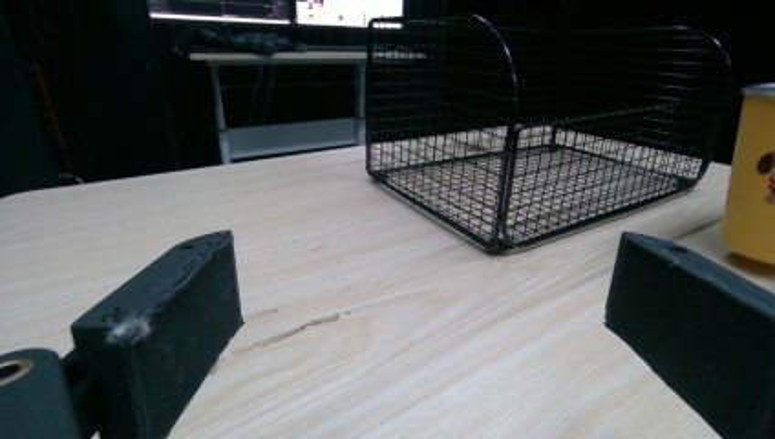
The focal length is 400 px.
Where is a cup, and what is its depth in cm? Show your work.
Location: (753, 172)
Endpoints: (748, 88), (748, 258)
Size in pixels = 258 - 88 = 170 px
Real size: about 11.7 cm
Depth = focal length * real size / size in pixels = 400 * 11.7 / 170 = 27.5 cm
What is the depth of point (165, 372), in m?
0.062
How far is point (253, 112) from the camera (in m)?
2.181
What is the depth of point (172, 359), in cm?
6.4
